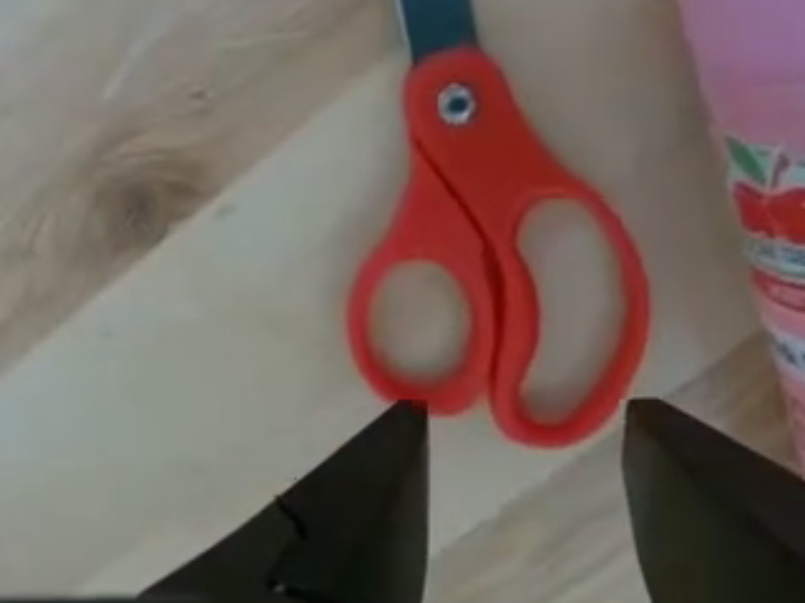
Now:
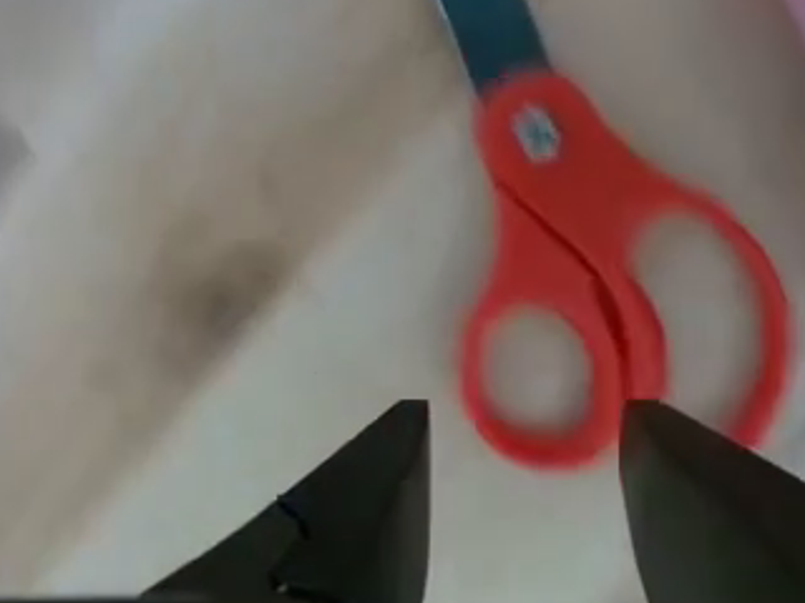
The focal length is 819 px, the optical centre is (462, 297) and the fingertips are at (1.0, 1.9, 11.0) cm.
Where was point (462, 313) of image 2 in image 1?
[360, 255]
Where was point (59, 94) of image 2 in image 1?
out of view
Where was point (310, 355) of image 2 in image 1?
[215, 268]
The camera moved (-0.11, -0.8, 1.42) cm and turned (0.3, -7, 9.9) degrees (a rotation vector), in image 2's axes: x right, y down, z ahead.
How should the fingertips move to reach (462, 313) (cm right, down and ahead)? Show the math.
Match in image 1: (360, 255)
Lens distortion: small
Without the rotation = (360, 255) rotated by (-0.3, 7, -9.9) degrees = (455, 269)
Parallax in y = 269 − 313 = -44 px
Pixels from centre = 269 − 297 = -28 px
Depth = (focal length × move down − pixels from centre × move ahead) / parallax = (819 × (-0.8) − (-28) × 1.42) / (-44) = (-655.2 − (-39.76)) / (-44) = -615.44 / (-44) = 14.0 cm
Right of the camera = (x − centre x) × depth / focal length = (462 − 462) × 14.0 / 819 = 0.0 cm
Down from the camera = (y − centre y) × depth / focal length = (313 − 297) × 14.0 / 819 = 0.3 cm
Offset = (right, down, depth) − fingertips = (0.0, 0.3, 14.0) − (1.0, 1.9, 11.0) = (-1.0, -1.6, 3.0) cm
Is that point where the fingertips would close? no
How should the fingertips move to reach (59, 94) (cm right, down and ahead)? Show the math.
Match in image 1: out of view, so can't triangulate
Estimated depth ≈ 12.1 cm
Right of the camera = (x − centre x) × depth / focal length = (59 − 462) × 12.1 / 819 = -6.0 cm
Down from the camera = (y − centre y) × depth / focal length = (94 − 297) × 12.1 / 819 = -3.0 cm
Offset = (right, down, depth) − fingertips = (-6.0, -3.0, 12.1) − (1.0, 1.9, 11.0) = (-7.0, -4.9, 1.1) cm
Is that point where the fingertips would close? no
